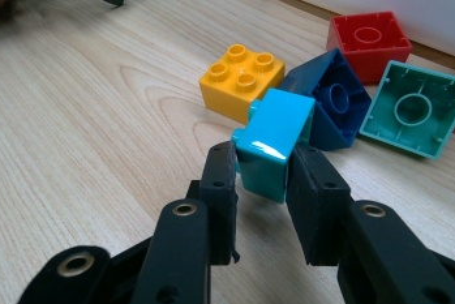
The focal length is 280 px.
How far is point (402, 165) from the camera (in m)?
0.122
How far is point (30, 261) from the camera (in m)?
0.116
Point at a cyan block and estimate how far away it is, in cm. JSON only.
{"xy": [277, 128], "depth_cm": 8.8}
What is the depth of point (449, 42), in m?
0.139
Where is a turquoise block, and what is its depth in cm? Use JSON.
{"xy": [423, 97], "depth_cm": 11.2}
